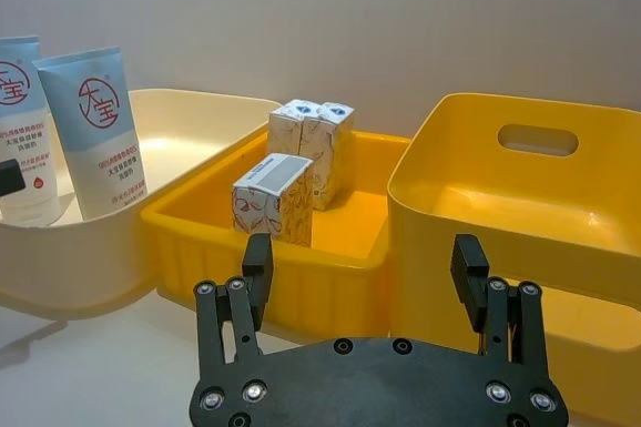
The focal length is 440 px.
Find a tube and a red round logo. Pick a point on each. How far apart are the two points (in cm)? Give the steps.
Tube: pixel (84, 83), depth ~ 30.9 cm
Red round logo: pixel (99, 104), depth ~ 32.2 cm
Gap across the image ~ 1.4 cm
Depth gap = 32.2 - 30.9 = 1.3 cm
Distance = sqrt(gap across the image**2 + depth gap**2) = sqrt(1.4**2 + 1.3**2) = 1.9 cm
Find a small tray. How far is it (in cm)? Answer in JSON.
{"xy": [328, 293], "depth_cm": 27.4}
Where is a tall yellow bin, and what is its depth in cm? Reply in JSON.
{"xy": [570, 191], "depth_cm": 47.2}
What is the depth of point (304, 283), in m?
0.277
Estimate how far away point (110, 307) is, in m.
0.318
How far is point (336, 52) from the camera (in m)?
0.521
